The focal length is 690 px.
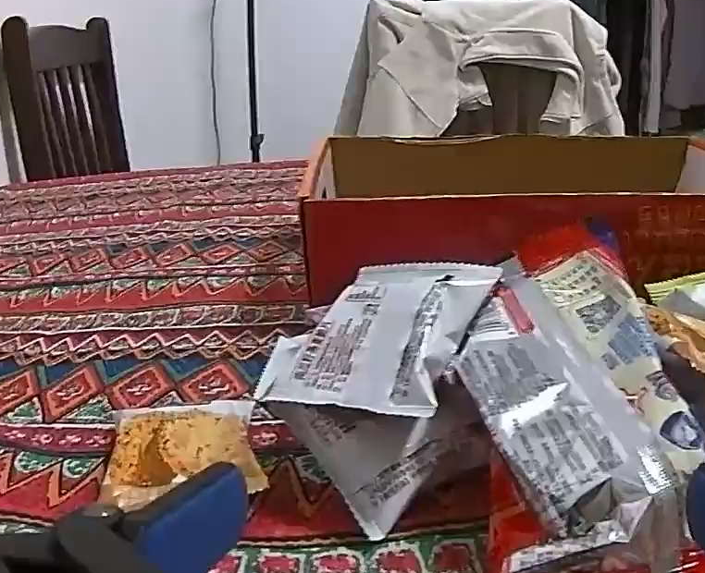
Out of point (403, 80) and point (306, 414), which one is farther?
point (403, 80)

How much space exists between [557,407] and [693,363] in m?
0.050

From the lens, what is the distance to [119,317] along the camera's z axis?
404 mm

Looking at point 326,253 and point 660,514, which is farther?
point 326,253

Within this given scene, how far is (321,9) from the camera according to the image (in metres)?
1.912

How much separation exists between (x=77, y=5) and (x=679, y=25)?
9.700ft

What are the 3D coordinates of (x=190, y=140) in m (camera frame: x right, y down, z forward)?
(-0.433, -0.381, 1.762)

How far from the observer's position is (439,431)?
0.768ft

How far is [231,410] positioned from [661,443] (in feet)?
0.538

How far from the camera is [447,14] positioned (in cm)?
128.3

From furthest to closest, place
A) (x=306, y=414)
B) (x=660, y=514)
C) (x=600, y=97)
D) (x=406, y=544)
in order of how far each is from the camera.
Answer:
(x=600, y=97)
(x=306, y=414)
(x=406, y=544)
(x=660, y=514)

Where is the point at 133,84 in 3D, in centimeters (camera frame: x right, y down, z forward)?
(-48.4, -43.1, 140.7)

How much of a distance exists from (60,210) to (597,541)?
65.1cm

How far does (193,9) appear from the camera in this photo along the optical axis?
5.706 feet

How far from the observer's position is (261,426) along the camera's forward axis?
0.284 meters

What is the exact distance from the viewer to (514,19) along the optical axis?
1.276 metres

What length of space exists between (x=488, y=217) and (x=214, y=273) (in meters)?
0.205

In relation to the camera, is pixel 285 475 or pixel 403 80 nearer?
pixel 285 475

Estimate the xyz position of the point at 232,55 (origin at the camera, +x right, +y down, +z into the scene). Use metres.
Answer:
(-0.352, -0.644, 1.862)

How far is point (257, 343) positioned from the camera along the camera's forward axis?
0.361 meters

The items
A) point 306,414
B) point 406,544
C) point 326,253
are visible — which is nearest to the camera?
point 406,544

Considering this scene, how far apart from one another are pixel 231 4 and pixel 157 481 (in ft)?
5.962

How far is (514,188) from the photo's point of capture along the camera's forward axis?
0.571 meters
